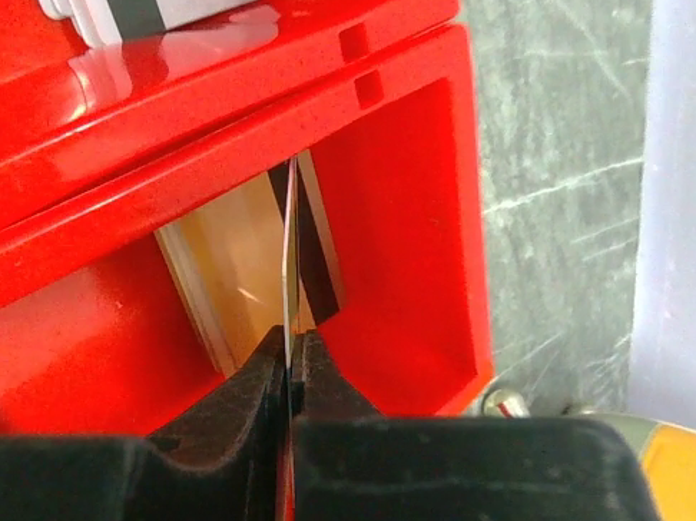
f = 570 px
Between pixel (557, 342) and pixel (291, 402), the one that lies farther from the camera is pixel (557, 342).
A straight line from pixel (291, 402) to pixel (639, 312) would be 46.2 cm long.
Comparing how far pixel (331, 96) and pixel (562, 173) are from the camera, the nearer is pixel (331, 96).
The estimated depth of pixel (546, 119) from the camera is 31.2 cm.
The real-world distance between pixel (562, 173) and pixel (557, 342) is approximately 12.7 cm.
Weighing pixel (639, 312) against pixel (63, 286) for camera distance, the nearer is pixel (63, 286).
